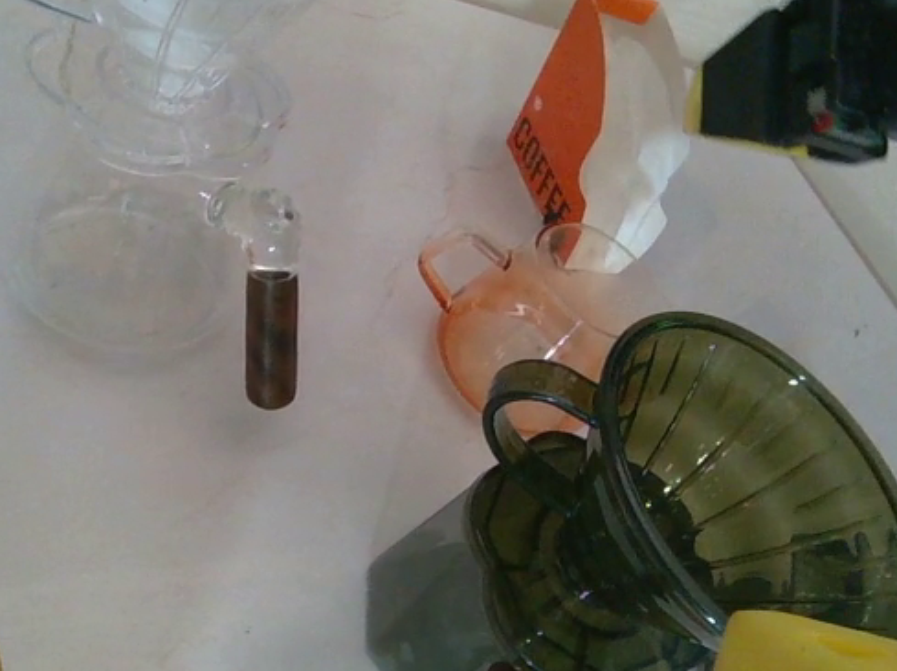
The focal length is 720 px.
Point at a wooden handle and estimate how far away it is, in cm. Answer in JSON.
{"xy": [274, 290], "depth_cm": 27.6}
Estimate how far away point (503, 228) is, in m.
0.498
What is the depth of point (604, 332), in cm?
33.9
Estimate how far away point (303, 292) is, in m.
0.395
